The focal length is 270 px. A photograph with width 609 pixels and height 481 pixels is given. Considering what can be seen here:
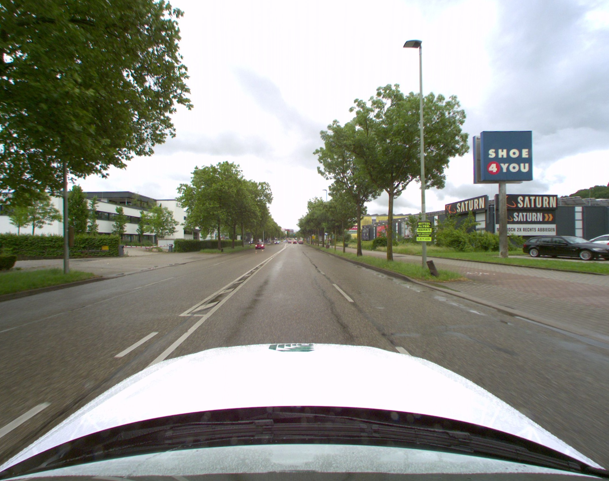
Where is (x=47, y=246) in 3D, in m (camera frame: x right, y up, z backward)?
(-23.82, -0.58, -23.59)

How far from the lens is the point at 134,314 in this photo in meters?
5.61

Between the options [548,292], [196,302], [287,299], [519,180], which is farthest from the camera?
[519,180]

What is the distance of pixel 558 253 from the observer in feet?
59.7

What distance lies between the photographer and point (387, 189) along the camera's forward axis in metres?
16.5

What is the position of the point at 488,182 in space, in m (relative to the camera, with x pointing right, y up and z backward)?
(11.68, 3.65, -18.25)

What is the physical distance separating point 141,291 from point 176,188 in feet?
102

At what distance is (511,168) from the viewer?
17.5 meters

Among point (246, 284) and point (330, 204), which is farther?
point (330, 204)

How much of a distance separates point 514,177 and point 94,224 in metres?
46.7

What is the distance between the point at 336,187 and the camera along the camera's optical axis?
2649 cm

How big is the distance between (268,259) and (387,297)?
16.1 metres

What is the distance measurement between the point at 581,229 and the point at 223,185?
143 feet

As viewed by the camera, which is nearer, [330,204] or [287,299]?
[287,299]

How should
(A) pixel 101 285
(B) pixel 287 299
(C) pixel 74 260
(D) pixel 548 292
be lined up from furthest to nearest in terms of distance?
(C) pixel 74 260, (A) pixel 101 285, (D) pixel 548 292, (B) pixel 287 299

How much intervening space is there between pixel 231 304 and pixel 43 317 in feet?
13.0

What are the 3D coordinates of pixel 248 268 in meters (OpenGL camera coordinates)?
(-3.10, -1.53, -14.62)

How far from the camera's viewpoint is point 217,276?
11.8m

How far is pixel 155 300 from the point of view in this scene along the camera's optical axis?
702 centimetres

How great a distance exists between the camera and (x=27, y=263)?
670 inches

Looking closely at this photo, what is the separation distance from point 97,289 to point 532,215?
1596 inches

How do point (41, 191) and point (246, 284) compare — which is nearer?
point (246, 284)

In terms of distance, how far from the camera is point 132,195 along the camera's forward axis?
51.5 metres
